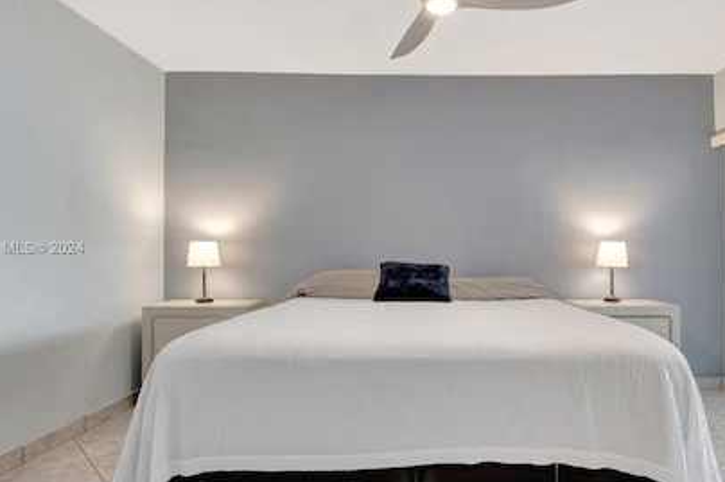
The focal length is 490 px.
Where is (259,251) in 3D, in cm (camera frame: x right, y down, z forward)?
(-75, 9, 387)

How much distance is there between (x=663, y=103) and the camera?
3480mm

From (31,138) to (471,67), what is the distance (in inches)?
105

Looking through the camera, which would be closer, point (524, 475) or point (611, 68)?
point (524, 475)

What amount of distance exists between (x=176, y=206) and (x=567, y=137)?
119 inches

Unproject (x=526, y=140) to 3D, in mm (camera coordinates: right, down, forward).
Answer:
(1283, -773, 3635)

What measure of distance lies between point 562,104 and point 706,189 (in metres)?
1.27

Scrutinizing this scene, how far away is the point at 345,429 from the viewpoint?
1586 millimetres

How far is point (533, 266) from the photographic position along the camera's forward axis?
360 centimetres

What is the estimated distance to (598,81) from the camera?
356 cm

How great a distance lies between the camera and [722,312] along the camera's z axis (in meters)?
3.36

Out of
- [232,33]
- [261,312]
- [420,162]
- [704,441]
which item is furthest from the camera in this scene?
[420,162]

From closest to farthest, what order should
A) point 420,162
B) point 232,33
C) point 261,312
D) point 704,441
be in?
point 704,441 → point 261,312 → point 232,33 → point 420,162

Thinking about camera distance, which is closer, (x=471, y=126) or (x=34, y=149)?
(x=34, y=149)

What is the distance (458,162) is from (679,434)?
8.61 ft

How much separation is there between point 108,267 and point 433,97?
2501 mm

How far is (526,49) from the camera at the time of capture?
3.13m

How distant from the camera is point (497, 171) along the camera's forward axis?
366 centimetres

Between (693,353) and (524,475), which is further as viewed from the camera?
(693,353)

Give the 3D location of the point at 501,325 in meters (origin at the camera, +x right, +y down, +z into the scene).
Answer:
(0.60, 0.36, 2.01)

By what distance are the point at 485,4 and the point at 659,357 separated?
5.11 ft

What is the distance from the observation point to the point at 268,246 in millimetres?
3867

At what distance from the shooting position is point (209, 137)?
392 centimetres
